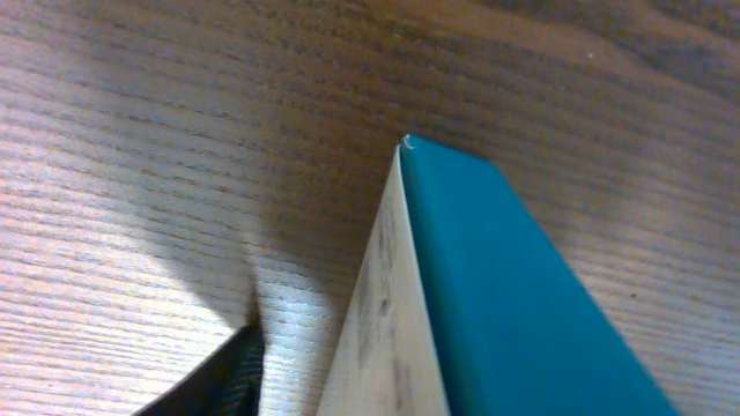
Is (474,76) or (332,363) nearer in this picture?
(474,76)

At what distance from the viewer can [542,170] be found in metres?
0.078

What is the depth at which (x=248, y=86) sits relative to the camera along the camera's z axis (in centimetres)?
6.9

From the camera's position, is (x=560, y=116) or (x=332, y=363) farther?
(x=332, y=363)

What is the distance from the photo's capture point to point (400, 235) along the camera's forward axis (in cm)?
5.9

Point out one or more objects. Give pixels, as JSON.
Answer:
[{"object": "blue-and-white box", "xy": [464, 302]}]

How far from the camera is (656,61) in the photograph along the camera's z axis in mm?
68

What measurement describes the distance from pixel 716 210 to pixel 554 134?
0.148ft

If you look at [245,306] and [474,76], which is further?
[245,306]

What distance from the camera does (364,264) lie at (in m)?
0.084

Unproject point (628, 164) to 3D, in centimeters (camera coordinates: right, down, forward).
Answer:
(5.4, -0.9, 7.8)

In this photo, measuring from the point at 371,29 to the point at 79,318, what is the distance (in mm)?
100

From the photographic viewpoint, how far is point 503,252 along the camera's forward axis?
0.051 metres

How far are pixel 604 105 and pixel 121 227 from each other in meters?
0.104

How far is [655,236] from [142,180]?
0.377 feet

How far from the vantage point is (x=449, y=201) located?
0.189 feet

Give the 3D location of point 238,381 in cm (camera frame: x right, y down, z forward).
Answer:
(-2.6, 3.4, 7.3)

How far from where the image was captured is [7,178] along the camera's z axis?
7.6cm
